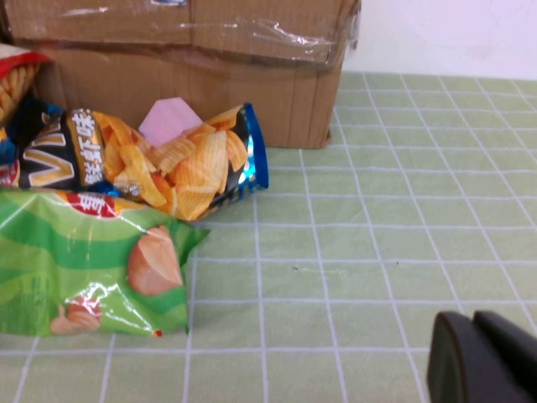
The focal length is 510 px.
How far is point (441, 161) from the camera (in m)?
0.506
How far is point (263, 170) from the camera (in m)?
0.390
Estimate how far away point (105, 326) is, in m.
0.309
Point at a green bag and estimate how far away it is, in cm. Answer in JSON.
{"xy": [92, 262], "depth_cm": 30.6}
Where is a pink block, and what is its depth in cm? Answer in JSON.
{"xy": [170, 117], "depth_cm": 43.9}
